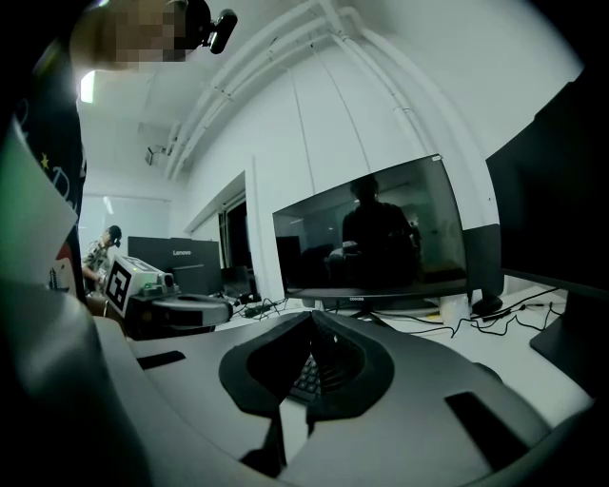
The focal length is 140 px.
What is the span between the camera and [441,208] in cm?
27.7

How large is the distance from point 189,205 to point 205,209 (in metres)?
0.809

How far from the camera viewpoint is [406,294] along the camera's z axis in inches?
13.01

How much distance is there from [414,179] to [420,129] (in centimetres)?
35.4

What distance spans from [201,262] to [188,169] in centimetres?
283.7

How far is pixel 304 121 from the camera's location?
769 millimetres

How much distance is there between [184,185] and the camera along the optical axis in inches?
83.95

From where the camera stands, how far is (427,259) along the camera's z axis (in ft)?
0.988

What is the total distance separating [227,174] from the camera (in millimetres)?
1245

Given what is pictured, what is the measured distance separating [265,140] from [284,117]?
22.8 cm

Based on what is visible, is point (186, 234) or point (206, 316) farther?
point (186, 234)

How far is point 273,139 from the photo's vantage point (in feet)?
2.988

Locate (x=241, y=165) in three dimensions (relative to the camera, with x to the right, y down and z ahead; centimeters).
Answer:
(-61.2, -69.5, 112.1)

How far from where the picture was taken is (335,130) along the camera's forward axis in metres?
0.669

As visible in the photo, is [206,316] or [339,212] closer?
[206,316]

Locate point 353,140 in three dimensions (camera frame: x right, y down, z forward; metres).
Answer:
(0.222, -0.521, 0.623)

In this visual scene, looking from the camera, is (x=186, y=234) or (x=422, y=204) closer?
(x=422, y=204)

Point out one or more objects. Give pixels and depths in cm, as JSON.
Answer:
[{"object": "keyboard", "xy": [309, 374], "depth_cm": 23.9}]
